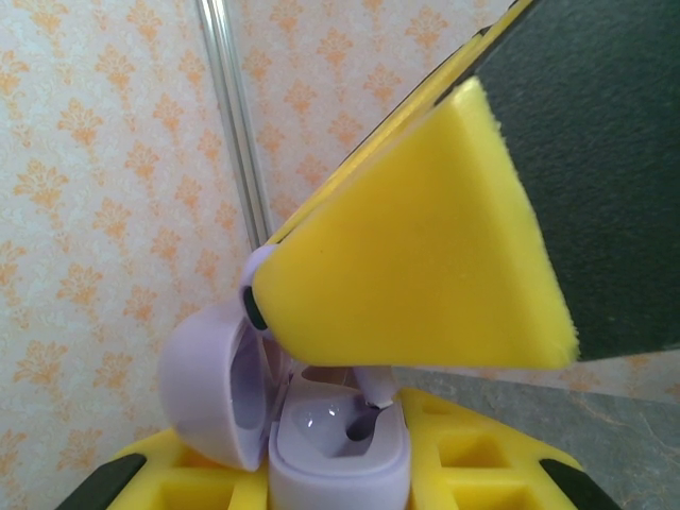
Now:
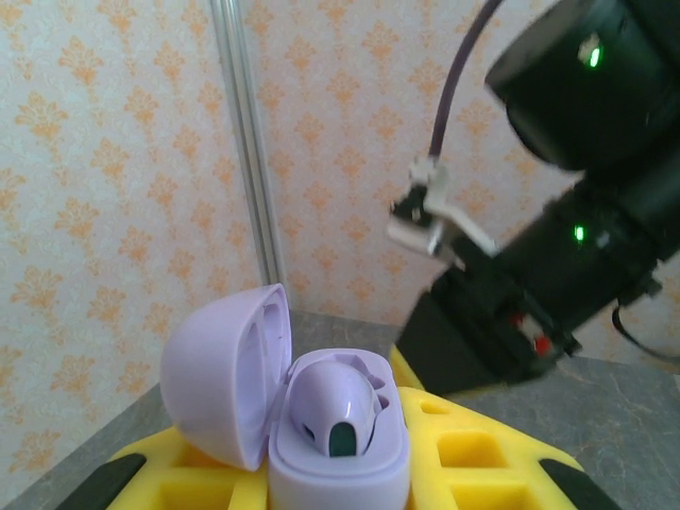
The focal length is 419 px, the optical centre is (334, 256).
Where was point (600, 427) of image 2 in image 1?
[640, 477]
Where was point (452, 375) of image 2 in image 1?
hidden
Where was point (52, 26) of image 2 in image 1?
[51, 90]
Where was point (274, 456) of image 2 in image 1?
on the gripper
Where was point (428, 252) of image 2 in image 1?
moved
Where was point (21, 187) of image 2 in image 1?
[22, 259]
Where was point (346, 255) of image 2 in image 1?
hidden
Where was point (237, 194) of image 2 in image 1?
[240, 239]
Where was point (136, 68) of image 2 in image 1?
[135, 123]
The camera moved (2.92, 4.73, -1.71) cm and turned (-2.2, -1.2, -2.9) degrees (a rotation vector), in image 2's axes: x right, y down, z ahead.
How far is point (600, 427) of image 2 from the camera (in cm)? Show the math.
In image 1: (640, 477)
Lens distortion: small
Corrected for the turn = (640, 477) rotated by (2.2, 1.2, 2.9) degrees = (636, 475)
Parallax in y = 475 - 427 = 48 px
Pixels from centre = 475 - 256 = 219 px
Depth = (focal length × move down - pixels from centre × move ahead) / parallax = (419 × 4.73 - 219 × (-1.71)) / 48 = (1981.87 - (-374.49)) / 48 = 2356.36 / 48 = 49.1 cm
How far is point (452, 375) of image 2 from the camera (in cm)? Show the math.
In image 1: hidden, so can't triangulate
Estimated depth ≈ 20.7 cm
